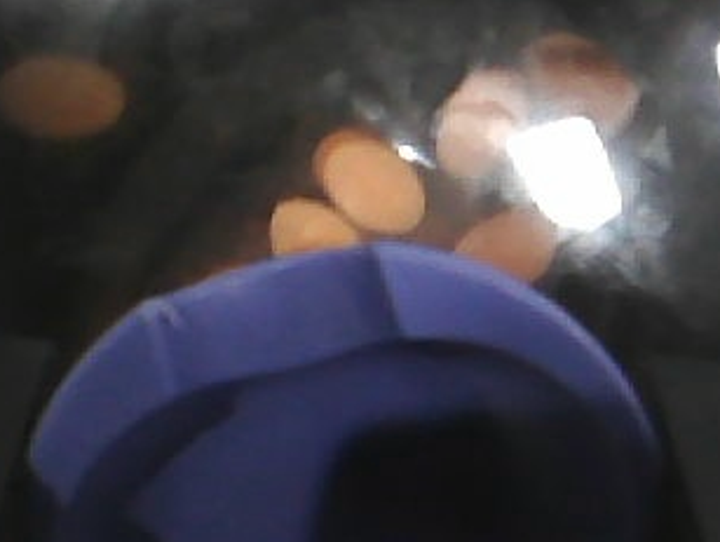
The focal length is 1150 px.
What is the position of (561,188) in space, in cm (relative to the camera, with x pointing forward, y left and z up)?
(15.1, -2.7, 1.1)

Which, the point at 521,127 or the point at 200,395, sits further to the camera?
the point at 521,127

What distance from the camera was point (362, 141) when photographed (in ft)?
0.489

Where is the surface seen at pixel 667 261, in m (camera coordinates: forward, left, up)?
(0.155, -0.041, 0.001)

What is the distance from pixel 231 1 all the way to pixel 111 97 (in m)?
0.020

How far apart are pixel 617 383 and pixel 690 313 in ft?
0.237

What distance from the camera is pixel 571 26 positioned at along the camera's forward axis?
0.148 metres

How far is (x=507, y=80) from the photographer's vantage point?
148mm

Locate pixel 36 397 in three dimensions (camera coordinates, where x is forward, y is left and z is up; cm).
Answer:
(9.6, 2.7, -1.0)

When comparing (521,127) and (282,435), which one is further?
(521,127)

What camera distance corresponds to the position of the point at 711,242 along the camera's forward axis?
0.156 metres

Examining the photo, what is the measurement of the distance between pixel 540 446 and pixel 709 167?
0.075 meters

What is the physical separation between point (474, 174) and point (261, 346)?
7.0 cm

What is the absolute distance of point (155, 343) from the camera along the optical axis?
8.6 cm

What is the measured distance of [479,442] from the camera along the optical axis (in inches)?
3.60

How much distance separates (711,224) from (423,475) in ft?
0.259

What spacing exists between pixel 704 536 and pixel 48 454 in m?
0.049

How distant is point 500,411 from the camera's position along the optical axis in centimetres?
9.0

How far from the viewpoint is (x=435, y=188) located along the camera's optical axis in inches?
5.95

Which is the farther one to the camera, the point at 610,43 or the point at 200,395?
the point at 610,43

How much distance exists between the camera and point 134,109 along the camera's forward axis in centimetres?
14.7
